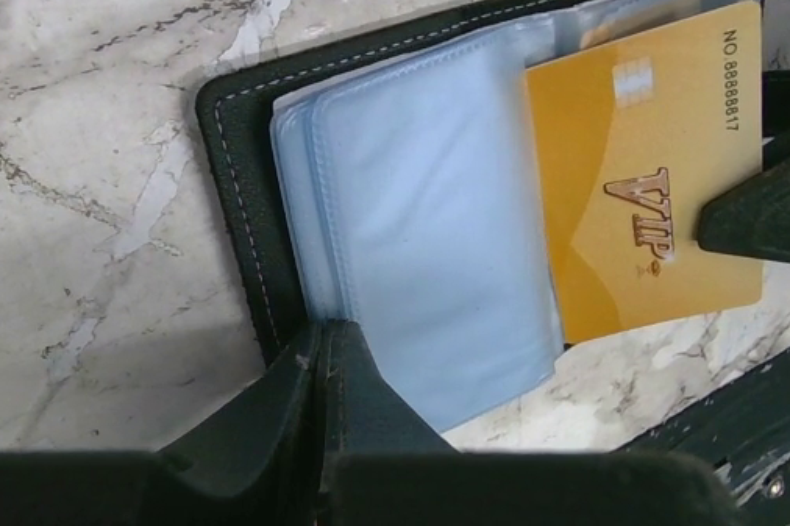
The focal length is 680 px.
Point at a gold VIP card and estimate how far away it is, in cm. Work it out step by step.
Position in the image: (644, 105)
Edge pixels: (541, 187), (760, 159)
Apparent span = √((760 - 541)² + (187 - 159)²) = 221 px
Actual span ≈ 5.2 cm
Distance from the camera = focal length × actual span / apparent span = 680 × 5.2 / 221 = 16.0 cm
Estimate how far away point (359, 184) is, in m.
0.137
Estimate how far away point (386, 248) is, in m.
0.146
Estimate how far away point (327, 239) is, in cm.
13.8
